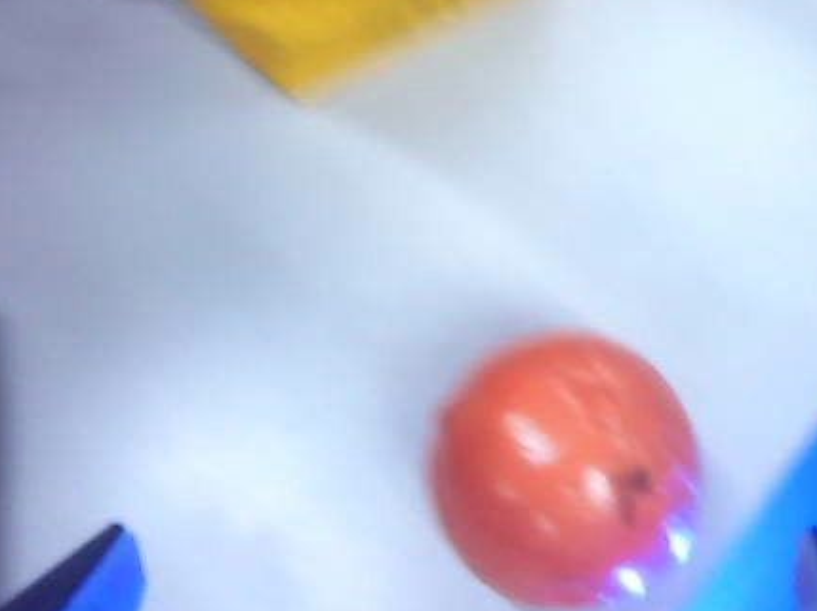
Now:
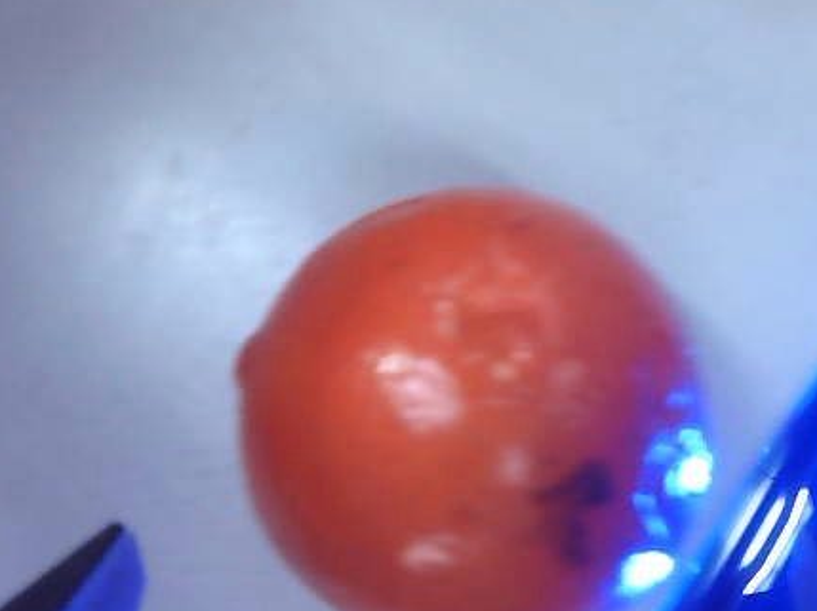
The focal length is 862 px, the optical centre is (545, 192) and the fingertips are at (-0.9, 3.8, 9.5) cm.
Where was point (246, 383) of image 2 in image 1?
[447, 421]
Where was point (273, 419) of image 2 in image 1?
[463, 444]
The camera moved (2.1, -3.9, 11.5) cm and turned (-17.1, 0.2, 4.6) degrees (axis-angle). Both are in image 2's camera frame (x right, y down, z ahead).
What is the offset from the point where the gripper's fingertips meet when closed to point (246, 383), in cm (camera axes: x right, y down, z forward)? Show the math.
Same point in image 1: (447, 421)
Lens distortion: small
With the camera's turn undone = (447, 421) rotated by (17.1, -0.2, -4.6) degrees = (455, 166)
Shift in y = 166 - 383 = -217 px
Pixels from centre = 166 - 192 = -26 px
Depth = (focal length · move down - pixels from centre · move ahead) / shift = (862 · (-3.9) - (-26) · 11.5) / (-217) = (-3361.8 - (-299)) / (-217) = -3062.8 / (-217) = 14.1 cm
Right of the camera = (x - centre x) · depth / focal length = (246 - 545) · 14.1 / 862 = -4.9 cm
Down from the camera = (y - centre y) · depth / focal length = (383 - 192) · 14.1 / 862 = 3.1 cm
Offset = (right, down, depth) - fingertips = (-4.9, 3.1, 14.1) - (-0.9, 3.8, 9.5) = (-4.0, -0.7, 4.6) cm
If I closed now, would that point be between the fingertips? no
